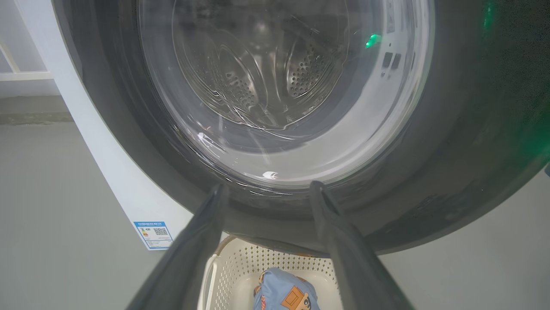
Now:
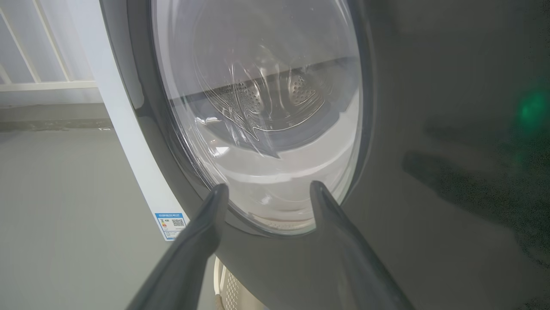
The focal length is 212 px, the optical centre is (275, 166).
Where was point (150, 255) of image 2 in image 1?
[131, 266]
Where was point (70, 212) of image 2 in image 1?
[46, 216]
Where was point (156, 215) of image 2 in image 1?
[135, 224]
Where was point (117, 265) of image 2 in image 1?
[93, 279]
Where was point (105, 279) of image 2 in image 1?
[80, 295]
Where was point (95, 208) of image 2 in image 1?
[72, 211]
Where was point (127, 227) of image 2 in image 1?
[107, 233]
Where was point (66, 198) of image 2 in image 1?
[42, 200]
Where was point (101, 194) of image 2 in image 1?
[80, 196]
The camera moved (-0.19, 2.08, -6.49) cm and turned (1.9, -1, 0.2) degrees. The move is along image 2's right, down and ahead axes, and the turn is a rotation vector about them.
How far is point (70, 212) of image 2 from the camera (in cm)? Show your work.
Match in image 1: (46, 216)
Lens distortion: too large to triangulate
Depth ≈ 67.7 cm
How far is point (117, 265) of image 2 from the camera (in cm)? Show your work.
Match in image 1: (93, 279)
Lens distortion: too large to triangulate
Depth ≈ 53.5 cm
